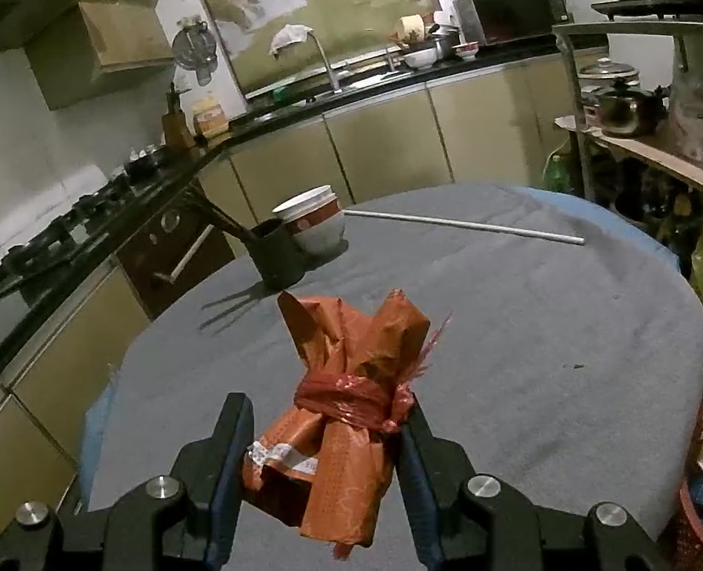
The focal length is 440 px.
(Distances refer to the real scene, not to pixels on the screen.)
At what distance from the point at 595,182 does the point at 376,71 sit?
4.038 ft

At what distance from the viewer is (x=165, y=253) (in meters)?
1.081

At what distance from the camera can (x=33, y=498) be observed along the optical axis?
1.591 feet

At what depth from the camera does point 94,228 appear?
972mm

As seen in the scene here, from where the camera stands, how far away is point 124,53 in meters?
1.484

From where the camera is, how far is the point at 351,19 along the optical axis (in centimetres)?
192.7

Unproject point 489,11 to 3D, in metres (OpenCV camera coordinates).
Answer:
(0.608, -1.156, 1.531)

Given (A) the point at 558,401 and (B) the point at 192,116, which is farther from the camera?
(B) the point at 192,116

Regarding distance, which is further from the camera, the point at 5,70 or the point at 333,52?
the point at 333,52

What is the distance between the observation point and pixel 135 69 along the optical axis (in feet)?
5.275

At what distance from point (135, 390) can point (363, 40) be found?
200.5 cm

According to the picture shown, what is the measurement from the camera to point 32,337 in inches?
23.45

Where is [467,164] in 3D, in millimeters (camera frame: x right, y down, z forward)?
(482, -497, 1717)

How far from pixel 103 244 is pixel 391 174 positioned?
3.926 ft

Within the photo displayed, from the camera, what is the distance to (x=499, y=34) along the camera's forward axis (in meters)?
1.578

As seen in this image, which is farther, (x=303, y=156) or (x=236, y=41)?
(x=236, y=41)

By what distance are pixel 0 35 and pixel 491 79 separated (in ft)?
6.134

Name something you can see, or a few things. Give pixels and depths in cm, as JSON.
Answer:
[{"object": "grey-covered round table", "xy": [533, 317], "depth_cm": 47.8}]
